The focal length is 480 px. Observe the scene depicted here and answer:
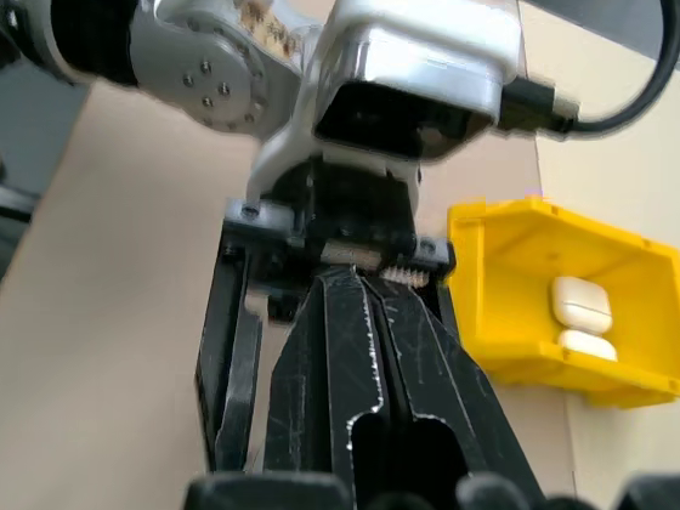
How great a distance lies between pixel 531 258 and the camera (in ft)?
1.212

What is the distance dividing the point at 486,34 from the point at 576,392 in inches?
12.69

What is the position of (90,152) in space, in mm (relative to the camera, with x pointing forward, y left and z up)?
(297, 158, 65)

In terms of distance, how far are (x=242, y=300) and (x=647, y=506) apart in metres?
0.109

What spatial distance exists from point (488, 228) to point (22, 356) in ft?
0.980

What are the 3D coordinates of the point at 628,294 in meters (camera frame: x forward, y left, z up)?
(0.386, -0.230, -0.032)

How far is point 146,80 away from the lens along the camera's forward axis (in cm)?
21.2

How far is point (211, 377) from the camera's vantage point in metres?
0.118

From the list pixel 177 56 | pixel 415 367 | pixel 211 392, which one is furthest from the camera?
pixel 177 56

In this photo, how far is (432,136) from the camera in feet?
0.405

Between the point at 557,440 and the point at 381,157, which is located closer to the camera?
the point at 381,157

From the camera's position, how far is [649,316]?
0.367 m

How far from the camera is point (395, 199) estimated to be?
14.5cm

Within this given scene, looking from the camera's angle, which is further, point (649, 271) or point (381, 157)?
point (649, 271)

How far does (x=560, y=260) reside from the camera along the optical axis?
0.371 metres

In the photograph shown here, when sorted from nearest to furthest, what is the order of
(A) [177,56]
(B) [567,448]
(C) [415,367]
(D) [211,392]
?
1. (C) [415,367]
2. (D) [211,392]
3. (A) [177,56]
4. (B) [567,448]

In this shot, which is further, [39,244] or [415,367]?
[39,244]

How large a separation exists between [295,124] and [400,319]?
93 millimetres

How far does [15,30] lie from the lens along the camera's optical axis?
20.9cm

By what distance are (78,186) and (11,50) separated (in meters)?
0.090

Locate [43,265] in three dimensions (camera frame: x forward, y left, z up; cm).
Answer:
(26.2, 16.7, -0.6)

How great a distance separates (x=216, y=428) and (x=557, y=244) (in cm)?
31.3

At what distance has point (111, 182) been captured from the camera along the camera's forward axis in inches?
11.61
